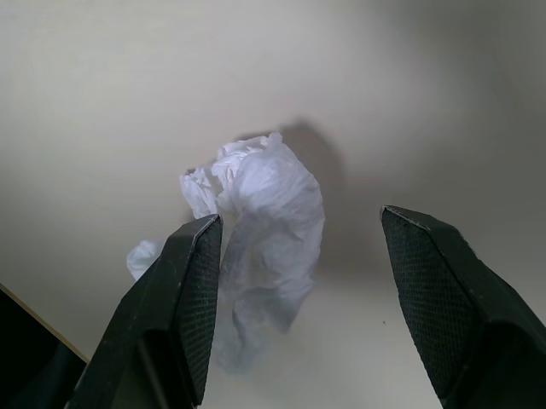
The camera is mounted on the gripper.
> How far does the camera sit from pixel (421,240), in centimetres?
8 centimeters
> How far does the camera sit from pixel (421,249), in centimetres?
8 centimeters
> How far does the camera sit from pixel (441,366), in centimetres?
7 centimeters
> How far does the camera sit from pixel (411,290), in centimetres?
8 centimeters
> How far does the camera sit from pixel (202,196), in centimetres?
11 centimeters
